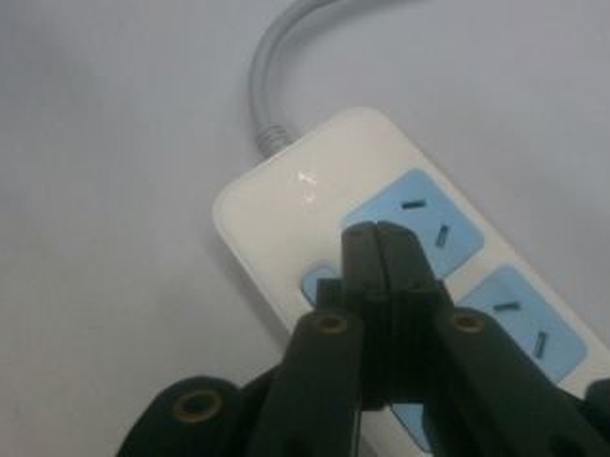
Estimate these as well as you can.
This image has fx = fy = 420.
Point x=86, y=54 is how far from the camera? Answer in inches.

Approx. 7.8 inches.

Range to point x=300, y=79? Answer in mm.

Approx. 186 millimeters.

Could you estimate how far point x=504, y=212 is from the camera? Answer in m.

Approx. 0.159 meters.

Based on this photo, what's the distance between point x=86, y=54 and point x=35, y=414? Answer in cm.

Approx. 15.2 centimeters.

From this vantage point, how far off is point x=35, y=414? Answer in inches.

Approx. 5.7 inches.

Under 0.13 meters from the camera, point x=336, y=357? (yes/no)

Yes.

